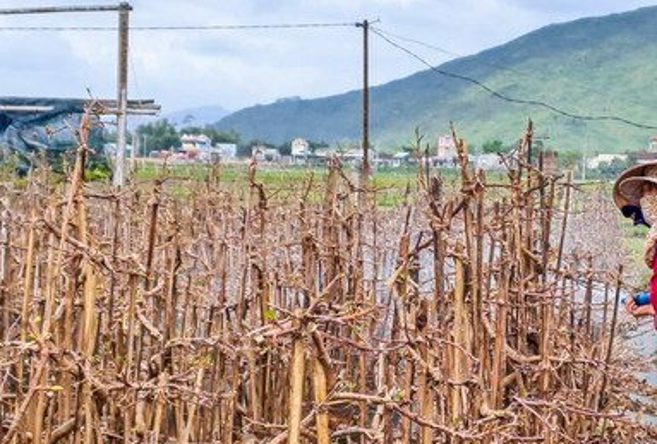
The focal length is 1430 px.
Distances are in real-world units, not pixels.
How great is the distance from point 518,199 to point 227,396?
139 centimetres

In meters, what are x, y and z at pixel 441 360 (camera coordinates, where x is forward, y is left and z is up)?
(4.34, -0.34, -0.42)

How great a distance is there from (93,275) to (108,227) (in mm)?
5582

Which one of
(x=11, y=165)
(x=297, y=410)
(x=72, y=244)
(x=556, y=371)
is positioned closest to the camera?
(x=297, y=410)

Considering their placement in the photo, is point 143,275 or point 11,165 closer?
point 143,275

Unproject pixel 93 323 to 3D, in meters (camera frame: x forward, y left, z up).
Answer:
(3.74, 0.61, -0.26)

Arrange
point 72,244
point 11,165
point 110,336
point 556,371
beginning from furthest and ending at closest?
1. point 11,165
2. point 556,371
3. point 110,336
4. point 72,244

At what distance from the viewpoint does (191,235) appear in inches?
307

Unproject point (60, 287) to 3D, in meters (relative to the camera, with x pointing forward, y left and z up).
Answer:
(4.39, 0.82, -0.20)

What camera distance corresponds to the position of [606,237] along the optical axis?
2030 cm

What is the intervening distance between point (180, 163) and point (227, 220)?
960 cm

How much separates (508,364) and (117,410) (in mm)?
1595

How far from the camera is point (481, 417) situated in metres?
4.18

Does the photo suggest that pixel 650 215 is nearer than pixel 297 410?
No

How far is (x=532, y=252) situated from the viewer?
18.9 ft

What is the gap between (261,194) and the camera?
5.40 m

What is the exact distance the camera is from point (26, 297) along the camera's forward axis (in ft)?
12.5

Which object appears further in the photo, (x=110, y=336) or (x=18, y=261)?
(x=18, y=261)

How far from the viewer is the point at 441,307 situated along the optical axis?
17.0 ft

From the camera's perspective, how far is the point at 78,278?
406 centimetres

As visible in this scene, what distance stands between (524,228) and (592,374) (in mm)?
689

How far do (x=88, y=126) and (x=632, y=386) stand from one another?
4484 mm

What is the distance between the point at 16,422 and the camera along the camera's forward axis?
2.61 meters
